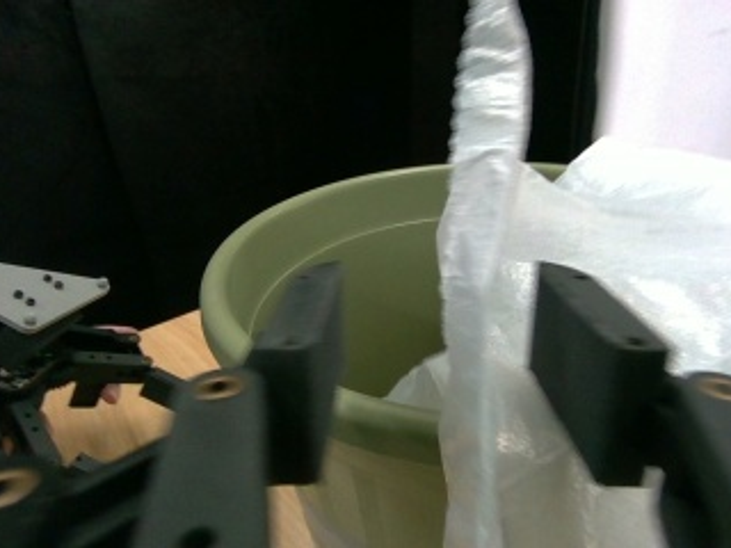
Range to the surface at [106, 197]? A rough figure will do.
approx. 114 centimetres
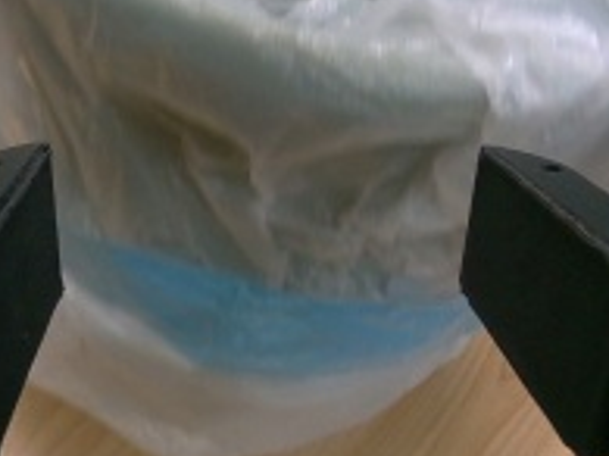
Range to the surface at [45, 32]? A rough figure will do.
approx. 14 centimetres
